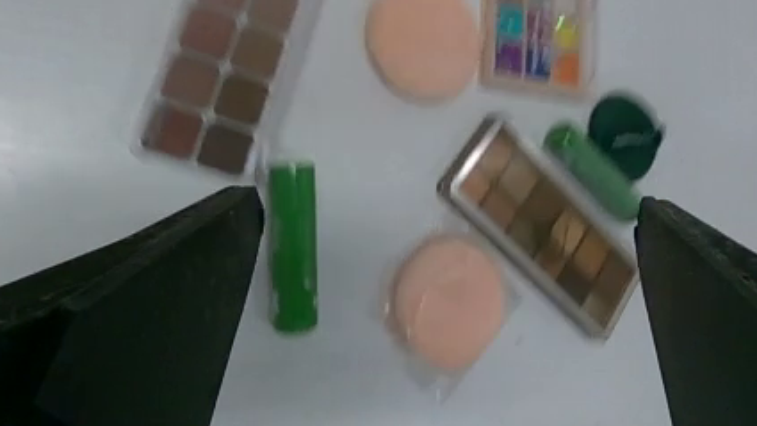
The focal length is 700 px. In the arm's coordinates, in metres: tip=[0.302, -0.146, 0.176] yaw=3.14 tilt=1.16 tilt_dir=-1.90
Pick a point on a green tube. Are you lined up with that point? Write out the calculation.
Green tube: pixel (291, 179)
Spot straight below the gripper: (219, 226)
Gap right in the image ≈ 0.022 m
Gap up in the image ≈ 0.019 m
Image right, in the arm's axes = (cos(yaw), sin(yaw)) = (cos(3.14), sin(3.14)) = (-1.000, 0.002)
Image up, in the arm's axes = (-sin(yaw), cos(yaw)) = (-0.002, -1.000)
Move = gap right × image right + gap up × image up = 0.022 × (-1.000, 0.002) + 0.019 × (-0.002, -1.000) = (-0.022, -0.019) m
New position = tip + move = (0.302, -0.146) + (-0.022, -0.019) = (0.280, -0.165) m
Distance to move = √((-0.022)² + (-0.019)²) = 0.029 m
Lined up (within 0.02 m)? 0.029 ≥ 0.02, so no
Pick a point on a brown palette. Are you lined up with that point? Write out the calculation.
Brown palette: pixel (501, 182)
Spot straight below the gripper: (219, 226)
Gap right in the image ≈ 0.132 m
Gap up in the image ≈ 0.025 m
Image right, in the arm's axes = (cos(yaw), sin(yaw)) = (cos(3.14), sin(3.14)) = (-1.000, 0.002)
Image up, in the arm's axes = (-sin(yaw), cos(yaw)) = (-0.002, -1.000)
Move = gap right × image right + gap up × image up = 0.132 × (-1.000, 0.002) + 0.025 × (-0.002, -1.000) = (-0.132, -0.025) m
New position = tip + move = (0.302, -0.146) + (-0.132, -0.025) = (0.170, -0.171) m
Distance to move = √((-0.132)² + (-0.025)²) = 0.134 m
Lined up (within 0.02 m)? 0.134 ≥ 0.02, so no
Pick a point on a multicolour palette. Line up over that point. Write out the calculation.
Multicolour palette: pixel (537, 0)
Spot straight below the gripper: (219, 226)
Gap right in the image ≈ 0.153 m
Gap up in the image ≈ 0.122 m
Image right, in the arm's axes = (cos(yaw), sin(yaw)) = (cos(3.14), sin(3.14)) = (-1.000, 0.002)
Image up, in the arm's axes = (-sin(yaw), cos(yaw)) = (-0.002, -1.000)
Move = gap right × image right + gap up × image up = 0.153 × (-1.000, 0.002) + 0.122 × (-0.002, -1.000) = (-0.153, -0.122) m
New position = tip + move = (0.302, -0.146) + (-0.153, -0.122) = (0.149, -0.268) m
Distance to move = √((-0.153)² + (-0.122)²) = 0.196 m
Lined up already (within 0.02 m)? 0.196 ≥ 0.02, so no
